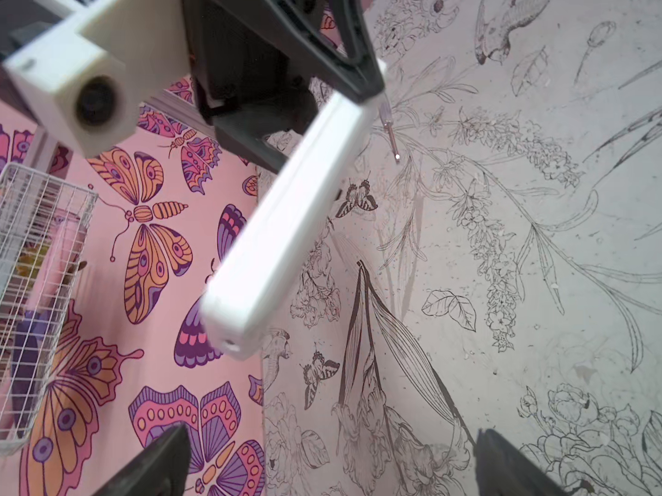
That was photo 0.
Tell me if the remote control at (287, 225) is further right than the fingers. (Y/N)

N

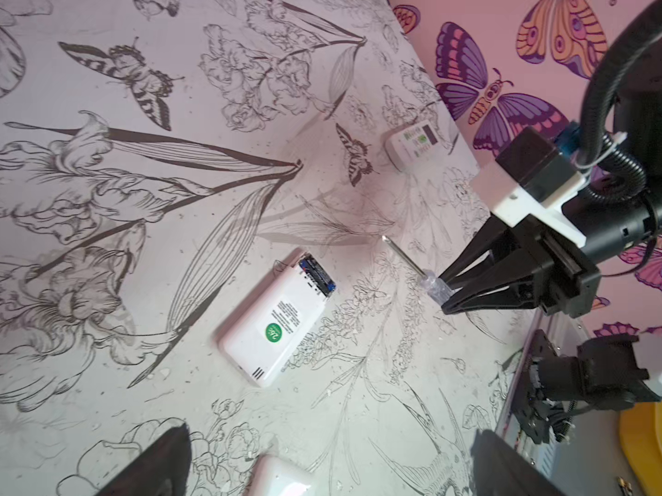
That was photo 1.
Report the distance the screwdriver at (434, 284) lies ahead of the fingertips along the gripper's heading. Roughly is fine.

0.17 m

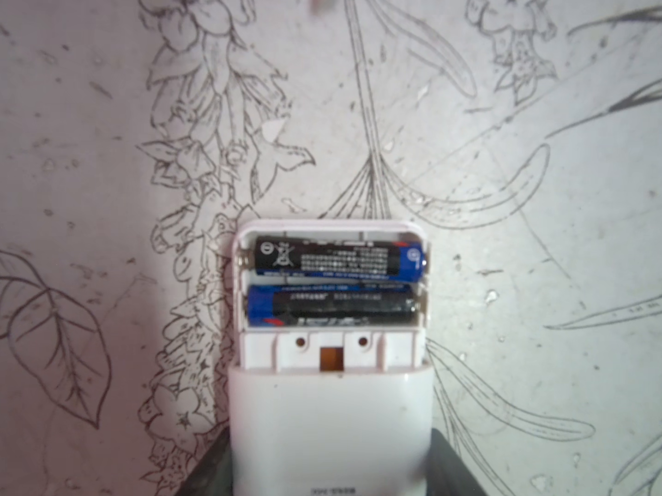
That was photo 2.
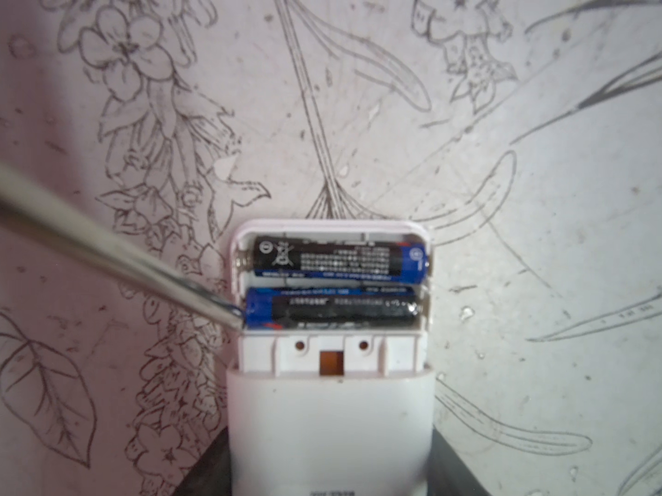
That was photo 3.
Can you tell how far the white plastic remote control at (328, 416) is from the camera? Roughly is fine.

0.07 m

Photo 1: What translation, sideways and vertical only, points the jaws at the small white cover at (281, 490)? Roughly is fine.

0.04 m left, 0.17 m down

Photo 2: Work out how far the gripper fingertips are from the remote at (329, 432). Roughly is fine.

0.02 m

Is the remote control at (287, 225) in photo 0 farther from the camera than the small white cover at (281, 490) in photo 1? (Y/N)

N

